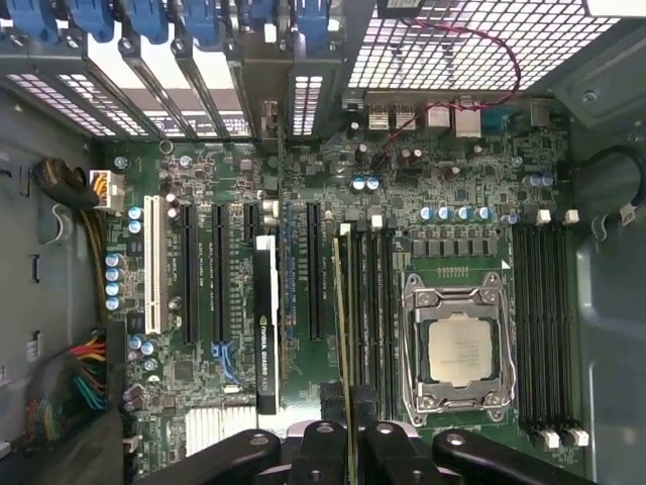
> Does this frame include the processor socket?
Yes
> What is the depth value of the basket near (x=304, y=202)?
No basket in view
